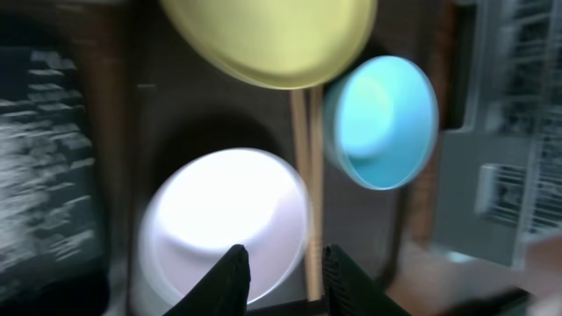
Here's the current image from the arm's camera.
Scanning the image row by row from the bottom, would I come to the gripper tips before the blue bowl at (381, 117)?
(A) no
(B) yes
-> B
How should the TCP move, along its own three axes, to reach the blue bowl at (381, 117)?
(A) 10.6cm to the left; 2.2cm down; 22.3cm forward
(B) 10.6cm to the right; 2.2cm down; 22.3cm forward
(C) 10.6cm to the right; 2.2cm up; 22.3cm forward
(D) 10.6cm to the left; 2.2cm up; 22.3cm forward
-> B
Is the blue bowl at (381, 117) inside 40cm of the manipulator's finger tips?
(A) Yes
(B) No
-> A
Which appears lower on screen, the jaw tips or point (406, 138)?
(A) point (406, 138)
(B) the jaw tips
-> B
